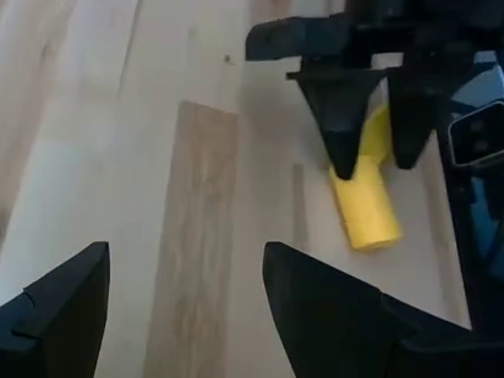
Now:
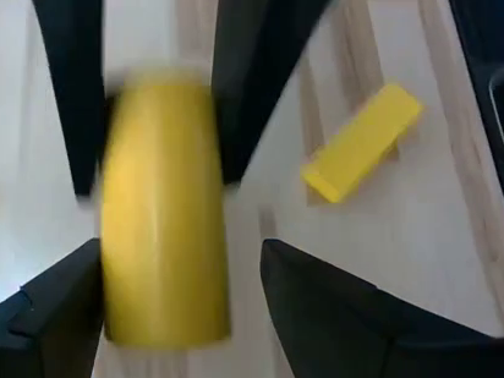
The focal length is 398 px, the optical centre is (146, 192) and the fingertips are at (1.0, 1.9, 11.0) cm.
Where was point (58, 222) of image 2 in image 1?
[150, 131]
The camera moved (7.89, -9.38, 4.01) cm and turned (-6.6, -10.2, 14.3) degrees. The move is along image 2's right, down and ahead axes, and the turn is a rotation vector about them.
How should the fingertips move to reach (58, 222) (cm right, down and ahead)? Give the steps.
Match in image 1: (150, 131)
Lens distortion: small
With the camera's turn undone = (150, 131) rotated by (6.6, 10.2, -14.3) degrees = (200, 74)
Disparity in y = 74 - 222 = -148 px
Pixels from centre = 74 - 192 = -118 px
Depth = (focal length · move down - pixels from centre · move ahead) / disparity = (398 · (-9.38) - (-118) · 4.01) / (-148) = (-3733.24 - (-473.18)) / (-148) = -3260.06 / (-148) = 22.0 cm
Right of the camera = (x - centre x) · depth / focal length = (58 - 146) · 22.0 / 398 = -4.9 cm
Down from the camera = (y - centre y) · depth / focal length = (222 - 192) · 22.0 / 398 = 1.7 cm
Offset = (right, down, depth) - fingertips = (-4.9, 1.7, 22.0) - (1.0, 1.9, 11.0) = (-5.9, -0.2, 11.0) cm
Would closing now pinch that exact spot? no
